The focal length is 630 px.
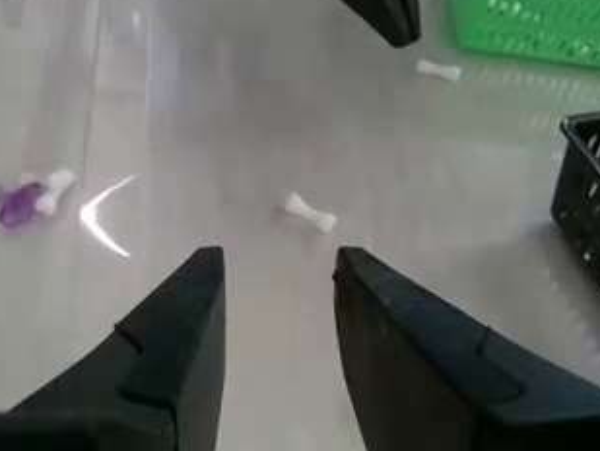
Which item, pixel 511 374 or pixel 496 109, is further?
pixel 496 109

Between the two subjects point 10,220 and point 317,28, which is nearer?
point 10,220

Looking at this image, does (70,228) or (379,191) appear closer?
(70,228)

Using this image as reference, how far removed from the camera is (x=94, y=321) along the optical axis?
9.56 inches

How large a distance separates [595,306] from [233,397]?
0.16m

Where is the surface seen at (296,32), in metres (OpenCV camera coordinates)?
(-0.003, -0.116, 0.372)

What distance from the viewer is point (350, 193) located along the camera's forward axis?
0.30m

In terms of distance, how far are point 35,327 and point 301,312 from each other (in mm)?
104

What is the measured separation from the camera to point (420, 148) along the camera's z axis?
1.074 ft

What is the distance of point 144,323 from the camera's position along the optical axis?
0.08 metres

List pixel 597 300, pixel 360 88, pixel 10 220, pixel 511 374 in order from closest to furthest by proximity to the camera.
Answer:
pixel 511 374 → pixel 10 220 → pixel 597 300 → pixel 360 88

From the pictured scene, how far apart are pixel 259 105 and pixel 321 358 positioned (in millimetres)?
142

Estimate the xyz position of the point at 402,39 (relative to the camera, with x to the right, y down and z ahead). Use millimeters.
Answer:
(51, -94, 319)

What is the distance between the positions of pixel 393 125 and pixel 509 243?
85mm

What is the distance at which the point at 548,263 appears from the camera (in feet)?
0.96

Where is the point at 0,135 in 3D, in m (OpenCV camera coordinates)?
(-0.146, -0.044, 0.292)

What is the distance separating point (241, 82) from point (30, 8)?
0.14 metres

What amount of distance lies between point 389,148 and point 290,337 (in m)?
0.12

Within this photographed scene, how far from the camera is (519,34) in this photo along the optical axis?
0.37 metres

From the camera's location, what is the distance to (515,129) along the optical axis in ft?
1.13

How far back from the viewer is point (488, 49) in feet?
1.24

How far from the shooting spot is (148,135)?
30.6 cm

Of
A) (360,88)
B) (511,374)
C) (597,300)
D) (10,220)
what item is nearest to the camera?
(511,374)
